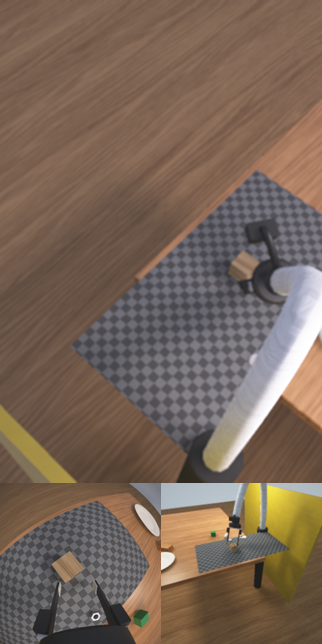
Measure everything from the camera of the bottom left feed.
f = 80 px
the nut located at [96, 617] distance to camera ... 0.165 m
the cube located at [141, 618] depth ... 0.158 m
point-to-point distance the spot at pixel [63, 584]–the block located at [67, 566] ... 0.050 m
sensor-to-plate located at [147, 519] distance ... 0.297 m
